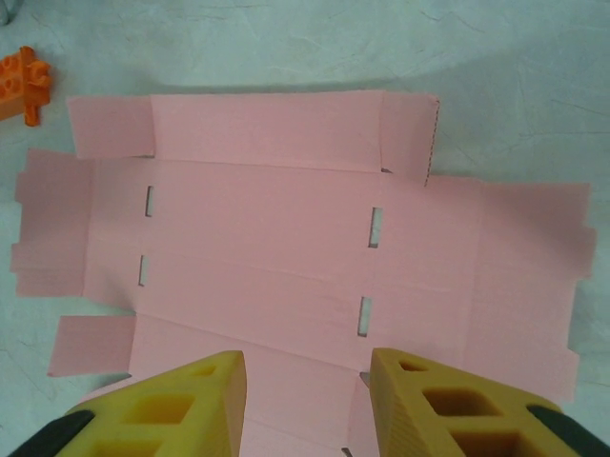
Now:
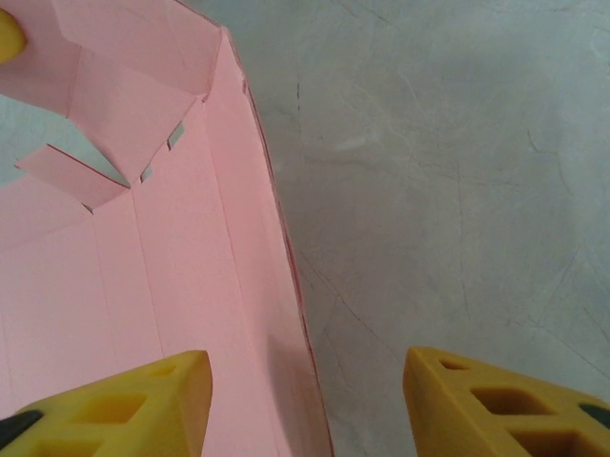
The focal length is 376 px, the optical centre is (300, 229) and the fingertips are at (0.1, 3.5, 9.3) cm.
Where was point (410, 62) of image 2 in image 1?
[296, 22]
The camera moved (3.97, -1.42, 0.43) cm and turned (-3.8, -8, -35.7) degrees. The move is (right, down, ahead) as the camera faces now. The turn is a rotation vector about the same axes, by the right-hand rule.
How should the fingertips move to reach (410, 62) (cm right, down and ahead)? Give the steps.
Match in image 1: (296, 22)
Lens distortion: small
Corrected for the turn = (296, 22) rotated by (3.8, 8, 35.7) degrees = (485, 39)
Parallax in x = 485 - 410 = 75 px
Pixels from centre = 485 - 300 = 185 px
Depth = (focal length * move right - pixels from centre * move ahead) / parallax = (376 * 3.97 - 185 * 0.43) / 75 = (1492.72 - 79.55) / 75 = 1413.17 / 75 = 18.8 cm
Right of the camera: about 5.5 cm
Down from the camera: about -8.5 cm
Offset = (right, down, depth) - fingertips = (5.5, -8.5, 18.8) - (0.1, 3.5, 9.3) = (5.4, -12.0, 9.5) cm
Between the fingers? no
